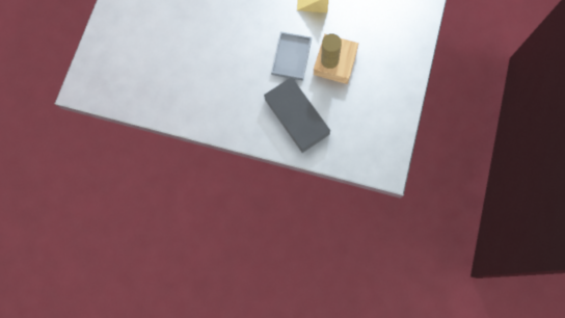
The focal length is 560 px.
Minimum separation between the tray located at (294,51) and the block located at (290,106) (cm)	0.7 cm
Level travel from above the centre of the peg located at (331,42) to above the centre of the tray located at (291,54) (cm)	6.3 cm
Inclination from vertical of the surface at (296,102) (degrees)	90°
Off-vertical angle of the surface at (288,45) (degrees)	90°
